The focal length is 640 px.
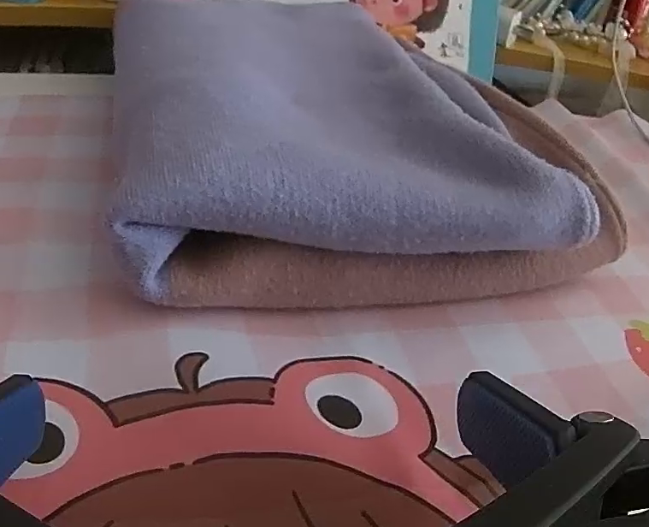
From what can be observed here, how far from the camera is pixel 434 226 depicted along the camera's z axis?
205 mm

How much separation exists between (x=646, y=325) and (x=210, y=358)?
0.614 feet

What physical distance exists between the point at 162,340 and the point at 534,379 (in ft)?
0.424

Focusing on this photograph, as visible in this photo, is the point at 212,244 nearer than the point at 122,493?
No

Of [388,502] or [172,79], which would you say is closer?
[388,502]

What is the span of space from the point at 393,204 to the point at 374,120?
2.27 inches

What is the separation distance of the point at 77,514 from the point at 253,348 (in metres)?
0.082

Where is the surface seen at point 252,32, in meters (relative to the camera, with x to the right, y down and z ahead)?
(-0.034, -0.114, 0.301)

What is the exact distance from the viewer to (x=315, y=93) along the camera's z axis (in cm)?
25.3

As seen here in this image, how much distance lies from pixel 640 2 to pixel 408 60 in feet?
1.346

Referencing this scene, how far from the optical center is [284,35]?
307 millimetres

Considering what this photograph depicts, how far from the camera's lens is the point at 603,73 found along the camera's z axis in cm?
50.0

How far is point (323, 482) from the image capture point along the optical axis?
6.59 inches

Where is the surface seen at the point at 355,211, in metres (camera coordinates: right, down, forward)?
(0.010, -0.016, 0.197)

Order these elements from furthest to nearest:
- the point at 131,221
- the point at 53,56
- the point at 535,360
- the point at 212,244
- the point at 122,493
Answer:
the point at 53,56 > the point at 535,360 > the point at 212,244 > the point at 131,221 > the point at 122,493

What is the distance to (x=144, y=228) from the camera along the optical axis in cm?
18.4

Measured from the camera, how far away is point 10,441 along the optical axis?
0.355 feet

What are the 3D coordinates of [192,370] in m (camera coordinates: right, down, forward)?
(-0.040, 0.034, 0.194)

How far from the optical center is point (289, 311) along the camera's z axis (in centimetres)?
22.4

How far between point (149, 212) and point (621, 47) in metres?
0.485

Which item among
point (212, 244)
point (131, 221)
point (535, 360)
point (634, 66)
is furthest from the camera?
point (634, 66)

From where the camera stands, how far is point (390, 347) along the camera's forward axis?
21.8 cm
